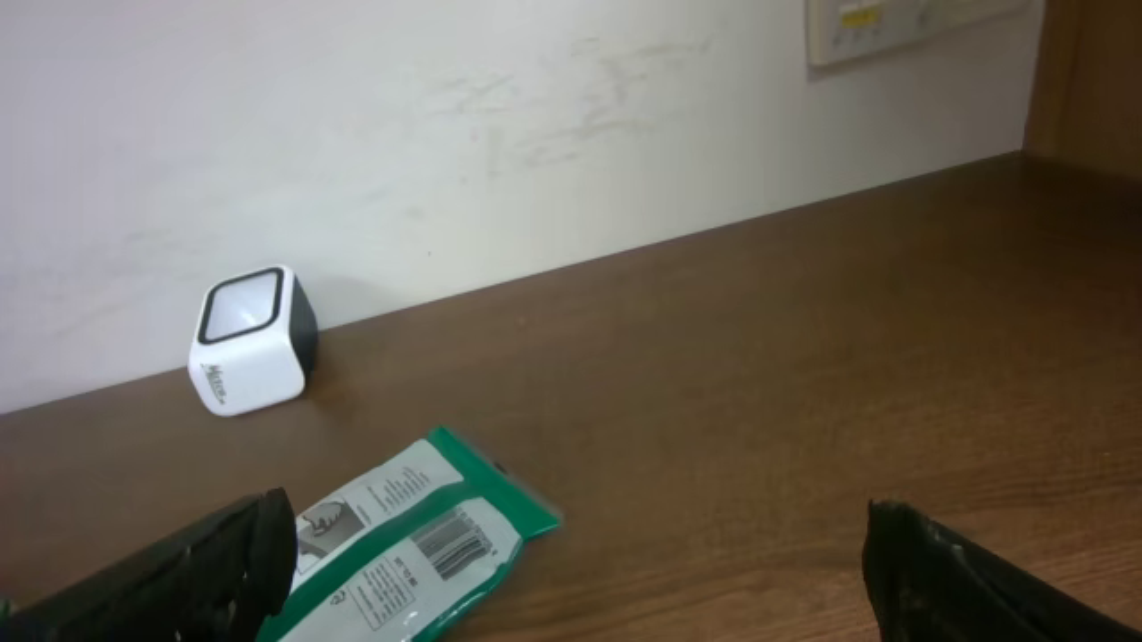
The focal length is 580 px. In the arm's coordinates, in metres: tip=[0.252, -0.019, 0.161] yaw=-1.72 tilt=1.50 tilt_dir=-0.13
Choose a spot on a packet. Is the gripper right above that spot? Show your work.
Packet: pixel (411, 541)
Where the gripper would land: below the image
Offset right in the image ≈ -0.124 m
Offset up in the image ≈ 0.147 m
Image right, in the arm's axes = (cos(yaw), sin(yaw)) = (cos(-1.72), sin(-1.72)) = (-0.149, -0.989)
Image up, in the arm's axes = (-sin(yaw), cos(yaw)) = (0.989, -0.149)
Move = offset right × image right + offset up × image up = -0.124 × (-0.149, -0.989) + 0.147 × (0.989, -0.149) = (0.164, 0.101) m
Target = tip + move = (0.252, -0.019) + (0.164, 0.101) = (0.416, 0.082) m
Distance to move = √(0.164² + 0.101²) = 0.193 m
Lined up (within 0.02 m)? 0.193 ≥ 0.02, so no
